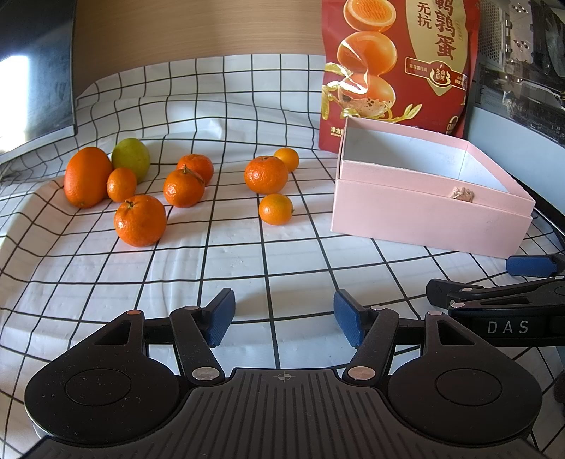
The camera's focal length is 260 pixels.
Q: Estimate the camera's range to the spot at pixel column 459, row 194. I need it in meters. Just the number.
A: 0.181
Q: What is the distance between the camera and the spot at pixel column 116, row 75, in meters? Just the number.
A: 0.329
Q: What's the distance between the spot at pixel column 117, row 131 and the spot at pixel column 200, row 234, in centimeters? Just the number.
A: 28.7
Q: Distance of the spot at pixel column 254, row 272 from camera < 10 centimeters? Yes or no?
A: no
